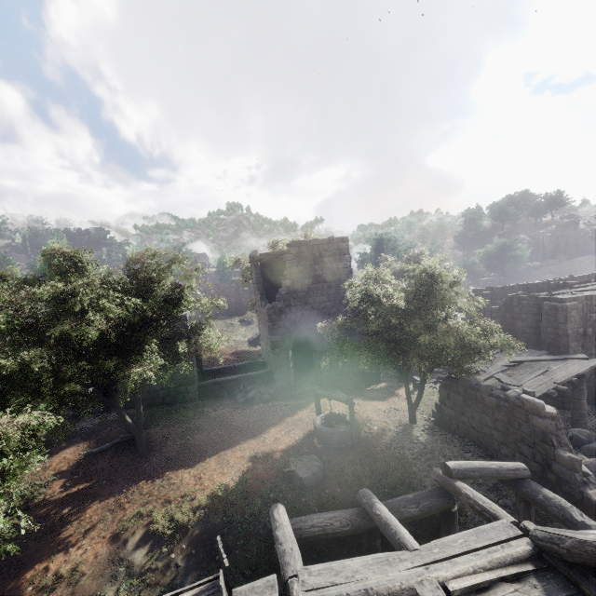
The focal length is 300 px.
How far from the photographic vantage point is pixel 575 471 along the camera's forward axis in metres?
8.44

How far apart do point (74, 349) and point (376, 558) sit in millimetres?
11177

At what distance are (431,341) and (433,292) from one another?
93.3 inches

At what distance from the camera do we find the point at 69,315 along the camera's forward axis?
877 cm

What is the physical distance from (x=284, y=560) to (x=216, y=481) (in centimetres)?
589

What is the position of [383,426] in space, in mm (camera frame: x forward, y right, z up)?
(13602, 3889, -5887)

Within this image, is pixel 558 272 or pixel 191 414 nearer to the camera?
pixel 191 414

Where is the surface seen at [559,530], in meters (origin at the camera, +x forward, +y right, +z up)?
(5.09, 4.46, -3.97)

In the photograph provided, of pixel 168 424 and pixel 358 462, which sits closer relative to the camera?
pixel 358 462

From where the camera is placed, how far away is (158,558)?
8203 millimetres

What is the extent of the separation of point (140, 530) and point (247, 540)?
10.8 feet

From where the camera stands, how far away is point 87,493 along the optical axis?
10.6 meters

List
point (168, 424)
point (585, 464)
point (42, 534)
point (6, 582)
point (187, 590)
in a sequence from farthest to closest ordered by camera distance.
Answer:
point (168, 424)
point (585, 464)
point (42, 534)
point (6, 582)
point (187, 590)

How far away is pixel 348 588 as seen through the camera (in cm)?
480

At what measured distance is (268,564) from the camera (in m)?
8.08

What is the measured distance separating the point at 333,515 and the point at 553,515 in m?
5.37

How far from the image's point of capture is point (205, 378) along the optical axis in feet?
69.7

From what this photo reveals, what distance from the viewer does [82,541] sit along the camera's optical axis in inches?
347

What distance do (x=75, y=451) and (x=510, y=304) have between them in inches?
1020

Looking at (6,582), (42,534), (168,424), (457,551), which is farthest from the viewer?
(168,424)

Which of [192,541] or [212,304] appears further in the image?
[212,304]

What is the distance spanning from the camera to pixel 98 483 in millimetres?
11008

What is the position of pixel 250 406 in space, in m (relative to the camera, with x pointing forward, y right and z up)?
(17.19, -2.71, -6.26)
